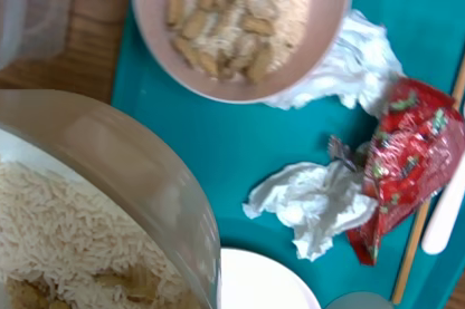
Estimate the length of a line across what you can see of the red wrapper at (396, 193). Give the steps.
Real span: about 12.2 cm
Edges: (368, 263), (439, 92)
Apparent span = sqrt((439 - 368)^2 + (263 - 92)^2) = 185 px
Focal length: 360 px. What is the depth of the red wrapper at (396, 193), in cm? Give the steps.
Depth = focal length * real span / apparent span = 360 * 12.2 / 185 = 23.7 cm
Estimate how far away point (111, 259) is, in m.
0.123
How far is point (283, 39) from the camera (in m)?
0.237
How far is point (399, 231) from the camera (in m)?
0.302
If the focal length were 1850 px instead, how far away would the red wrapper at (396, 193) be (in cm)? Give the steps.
Depth = focal length * real span / apparent span = 1850 * 12.2 / 185 = 122.0 cm
